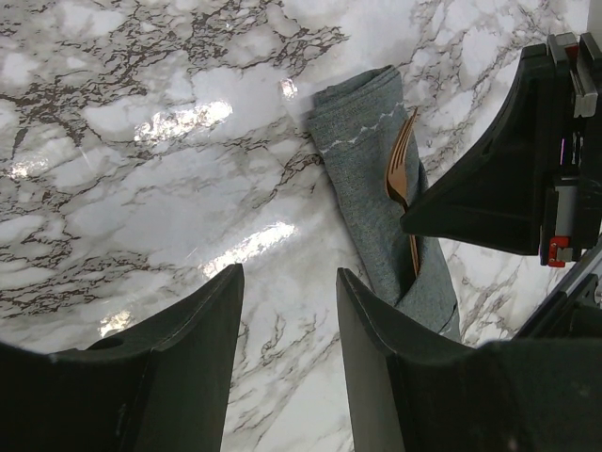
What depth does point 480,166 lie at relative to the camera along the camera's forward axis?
0.643 ft

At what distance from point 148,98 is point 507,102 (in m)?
0.190

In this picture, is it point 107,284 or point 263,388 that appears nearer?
point 107,284

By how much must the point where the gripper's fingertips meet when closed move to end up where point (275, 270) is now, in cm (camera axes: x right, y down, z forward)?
(-1.3, 0.9, 10.1)

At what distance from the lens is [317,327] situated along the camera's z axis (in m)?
0.276

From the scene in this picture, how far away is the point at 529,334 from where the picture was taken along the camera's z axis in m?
0.473

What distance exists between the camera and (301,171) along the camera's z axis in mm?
255

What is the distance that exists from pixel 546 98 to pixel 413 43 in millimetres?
179

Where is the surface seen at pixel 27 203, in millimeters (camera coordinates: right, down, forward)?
(-129, -12, 171)

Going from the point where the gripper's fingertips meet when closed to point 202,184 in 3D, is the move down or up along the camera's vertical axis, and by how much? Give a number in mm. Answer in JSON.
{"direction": "up", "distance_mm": 46}

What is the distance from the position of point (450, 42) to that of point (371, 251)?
0.214m

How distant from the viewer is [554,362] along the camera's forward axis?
1.25 inches

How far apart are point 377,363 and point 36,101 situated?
191mm

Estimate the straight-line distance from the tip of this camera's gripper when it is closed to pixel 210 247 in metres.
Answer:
0.090

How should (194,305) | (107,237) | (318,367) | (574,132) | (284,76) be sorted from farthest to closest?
(318,367) > (284,76) > (107,237) > (574,132) > (194,305)

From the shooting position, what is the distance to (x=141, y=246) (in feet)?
0.659

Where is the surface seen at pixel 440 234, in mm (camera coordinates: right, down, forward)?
(88, 2, 237)

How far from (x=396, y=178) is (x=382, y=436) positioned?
0.200 m

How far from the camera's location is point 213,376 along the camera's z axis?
0.101 m

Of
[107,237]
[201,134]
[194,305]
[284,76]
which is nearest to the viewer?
[194,305]

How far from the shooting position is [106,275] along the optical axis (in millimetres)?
193

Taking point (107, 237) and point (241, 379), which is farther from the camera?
point (241, 379)

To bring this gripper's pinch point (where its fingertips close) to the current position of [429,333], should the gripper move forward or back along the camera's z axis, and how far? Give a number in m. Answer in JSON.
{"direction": "back", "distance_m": 0.067}

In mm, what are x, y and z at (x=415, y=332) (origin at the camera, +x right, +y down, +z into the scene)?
(25, 23, 82)

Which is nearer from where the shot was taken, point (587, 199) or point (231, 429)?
point (587, 199)

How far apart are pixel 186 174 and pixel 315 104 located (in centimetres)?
10.4

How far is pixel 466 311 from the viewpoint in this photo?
0.388m
